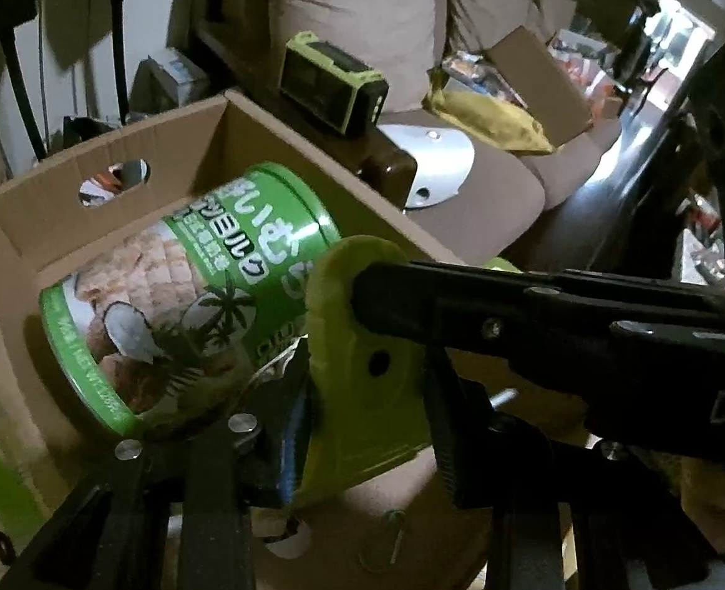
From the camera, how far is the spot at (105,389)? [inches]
5.1 inches
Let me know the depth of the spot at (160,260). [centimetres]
15.2 centimetres
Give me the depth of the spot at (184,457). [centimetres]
7.1 centimetres
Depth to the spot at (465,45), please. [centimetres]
100.5 centimetres
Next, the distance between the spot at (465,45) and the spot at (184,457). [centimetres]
129.5 centimetres
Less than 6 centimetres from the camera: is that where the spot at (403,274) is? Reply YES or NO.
NO
